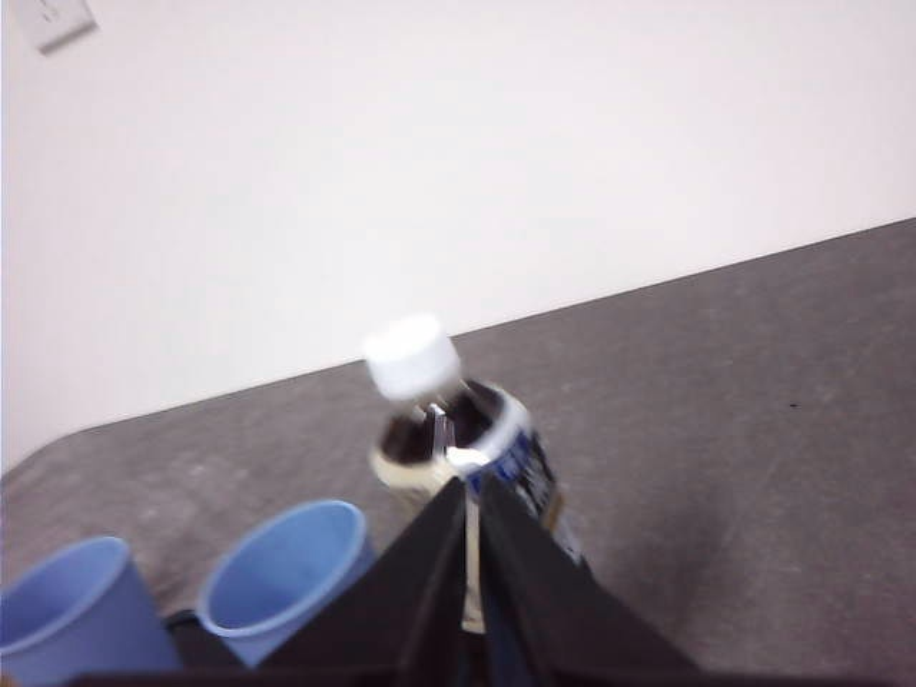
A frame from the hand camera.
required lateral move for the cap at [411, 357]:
left
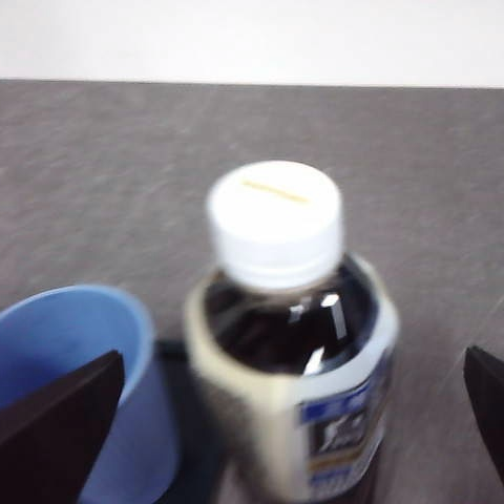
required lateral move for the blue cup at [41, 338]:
left
